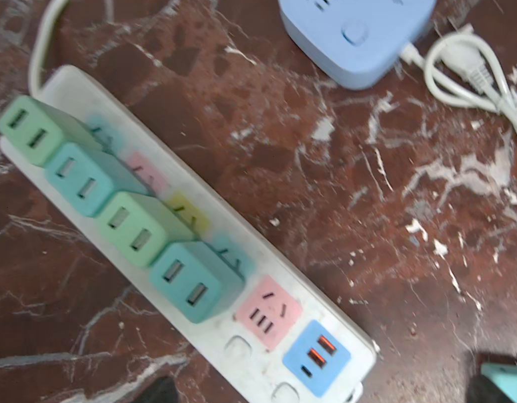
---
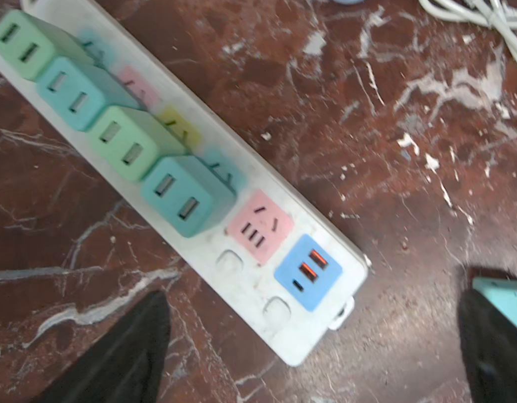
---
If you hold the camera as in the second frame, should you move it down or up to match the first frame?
up
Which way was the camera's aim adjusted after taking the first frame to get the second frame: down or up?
down
